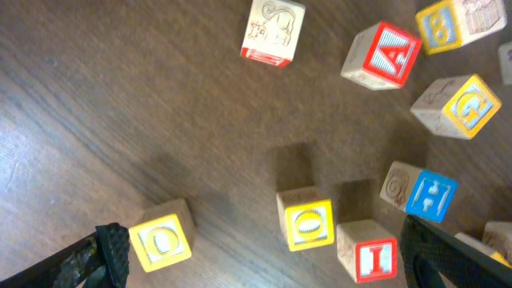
### If paint floods the photo upward from the bottom, does the block seen at x=454, y=108 stay clear of it longer than the yellow cube seen at x=305, y=209? Return JSON.
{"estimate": "yes"}

### Turn the picture a full 360 degrees. Is the yellow cube seen at x=305, y=209 now to the right or left of the block seen at x=454, y=108? Return JSON.
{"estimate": "left"}

### In a copy of this image mirrored left-to-right, is the yellow cube seen at x=305, y=209 to the left or right of the block seen at x=454, y=108? Return JSON.
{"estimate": "right"}

### Reading the picture as a north-up map, is the block seen at x=454, y=108 further south than the yellow cube seen at x=305, y=209? Return JSON.
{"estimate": "no"}

